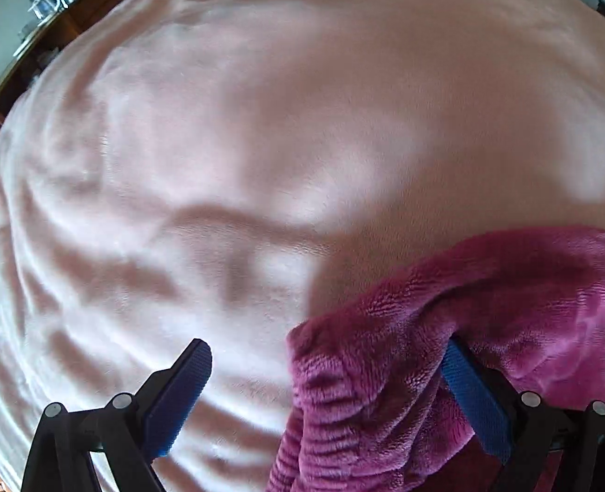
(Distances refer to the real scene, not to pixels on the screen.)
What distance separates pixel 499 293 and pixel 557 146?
0.101 m

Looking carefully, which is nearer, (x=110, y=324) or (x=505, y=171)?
(x=505, y=171)

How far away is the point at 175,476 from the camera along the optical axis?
0.124 m

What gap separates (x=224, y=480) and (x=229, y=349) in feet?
0.281

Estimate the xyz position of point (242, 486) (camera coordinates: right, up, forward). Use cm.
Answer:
(-3.8, -13.6, 11.8)

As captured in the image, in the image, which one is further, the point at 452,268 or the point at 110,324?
the point at 110,324

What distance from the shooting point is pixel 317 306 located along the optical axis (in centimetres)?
12.6

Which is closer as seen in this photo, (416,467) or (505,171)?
(416,467)

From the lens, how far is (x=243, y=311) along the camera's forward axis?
13.2 cm

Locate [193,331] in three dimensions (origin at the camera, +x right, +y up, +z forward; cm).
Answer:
(-5.7, -4.3, 13.5)

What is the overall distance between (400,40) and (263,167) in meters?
0.107

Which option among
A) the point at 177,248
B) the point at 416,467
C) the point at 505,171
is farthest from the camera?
the point at 177,248

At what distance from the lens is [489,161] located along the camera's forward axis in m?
0.115

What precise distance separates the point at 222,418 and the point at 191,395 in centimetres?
5.9

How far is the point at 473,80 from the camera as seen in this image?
0.116m

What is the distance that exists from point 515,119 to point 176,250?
19.7 centimetres

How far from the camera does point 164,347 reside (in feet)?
0.454

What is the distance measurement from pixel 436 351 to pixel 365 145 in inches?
3.73

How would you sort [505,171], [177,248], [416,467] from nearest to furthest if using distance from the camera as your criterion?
[416,467], [505,171], [177,248]

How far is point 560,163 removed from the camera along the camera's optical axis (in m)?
0.105

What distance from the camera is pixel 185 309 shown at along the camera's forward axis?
137mm

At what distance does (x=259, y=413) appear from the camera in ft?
0.417

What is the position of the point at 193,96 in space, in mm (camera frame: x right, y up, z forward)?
(-66, 88, 144)
